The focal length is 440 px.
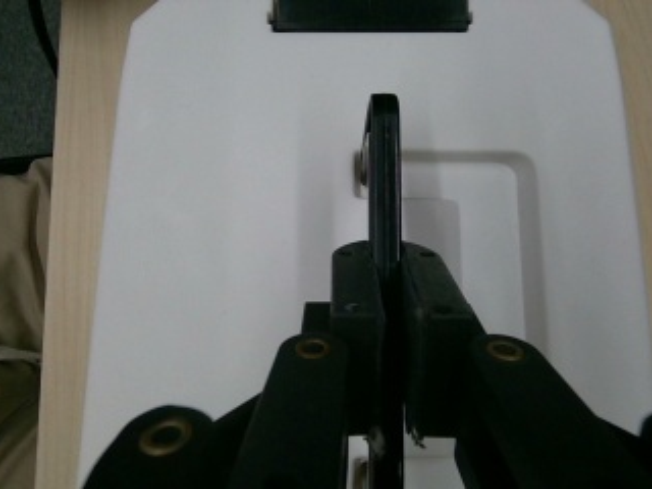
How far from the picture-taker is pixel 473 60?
6.76 inches

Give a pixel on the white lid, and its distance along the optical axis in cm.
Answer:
[212, 204], 16.9 cm

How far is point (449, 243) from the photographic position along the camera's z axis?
0.169 m

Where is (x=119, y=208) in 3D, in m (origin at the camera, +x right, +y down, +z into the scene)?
(-0.078, -0.014, 0.170)

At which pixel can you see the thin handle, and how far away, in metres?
(382, 161), 0.099 metres

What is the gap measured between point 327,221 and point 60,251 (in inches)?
8.54

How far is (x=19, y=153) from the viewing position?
101.3 cm

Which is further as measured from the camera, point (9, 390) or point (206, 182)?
point (9, 390)

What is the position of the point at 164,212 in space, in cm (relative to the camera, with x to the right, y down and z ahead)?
(-6.1, -1.2, 16.9)

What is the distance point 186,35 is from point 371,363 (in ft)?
0.515

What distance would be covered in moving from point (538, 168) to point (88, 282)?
0.888ft

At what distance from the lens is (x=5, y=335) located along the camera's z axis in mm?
376

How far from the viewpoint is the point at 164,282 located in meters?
0.166

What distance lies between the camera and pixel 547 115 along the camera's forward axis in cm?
16.9

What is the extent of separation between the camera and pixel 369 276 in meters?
0.090

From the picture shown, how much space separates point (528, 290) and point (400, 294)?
95 millimetres

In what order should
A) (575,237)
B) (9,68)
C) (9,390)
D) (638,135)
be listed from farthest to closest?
(9,68) > (9,390) > (638,135) > (575,237)

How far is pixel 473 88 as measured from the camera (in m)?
0.171

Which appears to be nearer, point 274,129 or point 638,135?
point 274,129
